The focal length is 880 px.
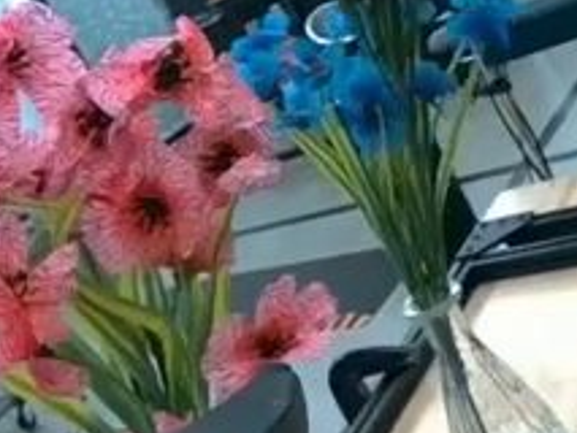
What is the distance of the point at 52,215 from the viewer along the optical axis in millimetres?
196

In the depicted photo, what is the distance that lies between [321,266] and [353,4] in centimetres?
297.7

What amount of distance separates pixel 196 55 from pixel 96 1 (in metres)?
5.635

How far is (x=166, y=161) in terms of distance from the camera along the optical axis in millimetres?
206

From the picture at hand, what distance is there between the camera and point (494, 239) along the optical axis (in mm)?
780

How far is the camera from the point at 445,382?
482 mm

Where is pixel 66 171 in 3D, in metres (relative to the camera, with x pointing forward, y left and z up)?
(0.197, 0.047, 0.009)

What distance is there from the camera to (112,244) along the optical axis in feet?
0.661

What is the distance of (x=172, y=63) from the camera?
0.652ft

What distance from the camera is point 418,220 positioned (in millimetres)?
431

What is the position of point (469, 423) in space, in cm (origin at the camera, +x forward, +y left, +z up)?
(47.9, -10.2, -11.6)

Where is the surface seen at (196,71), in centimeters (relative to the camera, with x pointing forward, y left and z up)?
(20.7, 2.0, 3.3)

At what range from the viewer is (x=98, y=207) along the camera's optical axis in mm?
200

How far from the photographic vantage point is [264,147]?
229 millimetres
